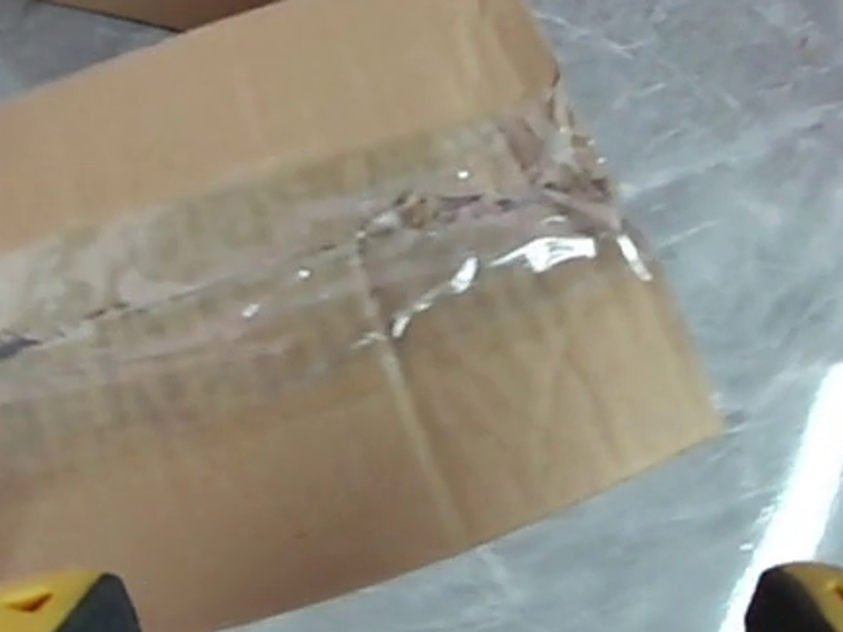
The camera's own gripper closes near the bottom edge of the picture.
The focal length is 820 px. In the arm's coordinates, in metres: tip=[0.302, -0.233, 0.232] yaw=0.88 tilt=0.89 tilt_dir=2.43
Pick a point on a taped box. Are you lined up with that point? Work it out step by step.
Taped box: pixel (281, 309)
Spot straight below the gripper: (435, 571)
Gap right in the image ≈ -0.035 m
Gap up in the image ≈ 0.057 m
Image right, in the arm's axes = (cos(yaw), sin(yaw)) = (cos(0.88), sin(0.88)) = (0.637, 0.771)
Image up, in the arm's axes = (-sin(yaw), cos(yaw)) = (-0.771, 0.637)
Move = gap right * image right + gap up * image up = -0.035 * (0.637, 0.771) + 0.057 * (-0.771, 0.637) = (-0.066, 0.009) m
Target = tip + move = (0.302, -0.233) + (-0.066, 0.009) = (0.236, -0.224) m
Distance to move = sqrt((-0.066)^2 + 0.009^2) = 0.067 m
Lined up (within 0.02 m)? 0.067 >= 0.02, so no
